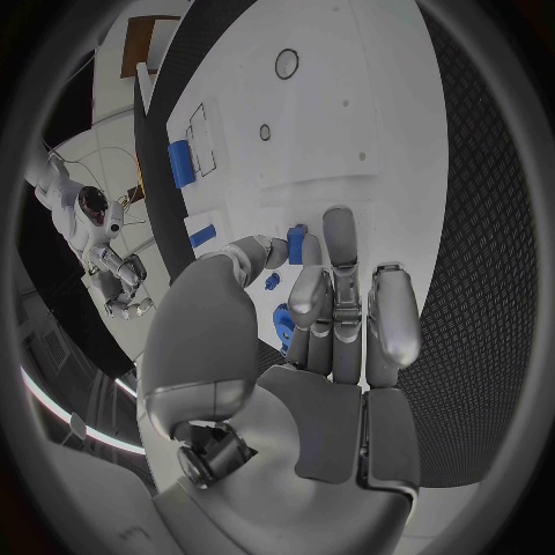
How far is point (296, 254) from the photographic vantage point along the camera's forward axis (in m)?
0.126

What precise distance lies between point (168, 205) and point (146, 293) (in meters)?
1.423

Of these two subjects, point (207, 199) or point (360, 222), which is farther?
point (207, 199)

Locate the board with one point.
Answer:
[347, 105]

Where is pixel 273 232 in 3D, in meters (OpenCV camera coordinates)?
(-0.006, -0.038, 0.157)

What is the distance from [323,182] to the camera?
0.110 metres

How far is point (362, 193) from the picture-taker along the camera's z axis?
0.316ft

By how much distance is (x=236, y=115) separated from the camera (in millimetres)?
123

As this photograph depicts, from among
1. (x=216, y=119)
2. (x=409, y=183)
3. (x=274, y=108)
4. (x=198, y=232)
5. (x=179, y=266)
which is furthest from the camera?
(x=179, y=266)

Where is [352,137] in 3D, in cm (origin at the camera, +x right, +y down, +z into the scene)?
(4.6, -7.4, 8.0)

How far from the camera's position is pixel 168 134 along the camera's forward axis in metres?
0.211

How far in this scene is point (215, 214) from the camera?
0.197m

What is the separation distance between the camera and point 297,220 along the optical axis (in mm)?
132

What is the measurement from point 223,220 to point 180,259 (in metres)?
0.401

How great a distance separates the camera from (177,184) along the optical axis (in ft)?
0.649

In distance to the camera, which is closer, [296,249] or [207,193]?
[296,249]

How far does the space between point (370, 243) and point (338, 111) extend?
0.252ft

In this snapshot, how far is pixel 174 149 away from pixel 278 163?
0.178m
